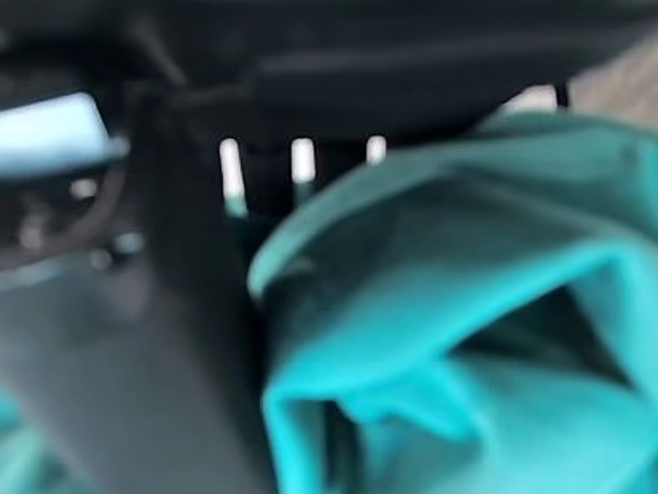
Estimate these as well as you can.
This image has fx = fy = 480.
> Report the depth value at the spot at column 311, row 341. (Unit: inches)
Looks like 3.0 in.
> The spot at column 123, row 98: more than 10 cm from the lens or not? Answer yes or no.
No
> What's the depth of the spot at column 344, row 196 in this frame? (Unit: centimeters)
Somewhere near 8.8 cm.
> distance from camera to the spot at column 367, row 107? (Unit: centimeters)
Approximately 6.9 cm.
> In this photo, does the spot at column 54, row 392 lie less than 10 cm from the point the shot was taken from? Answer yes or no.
Yes
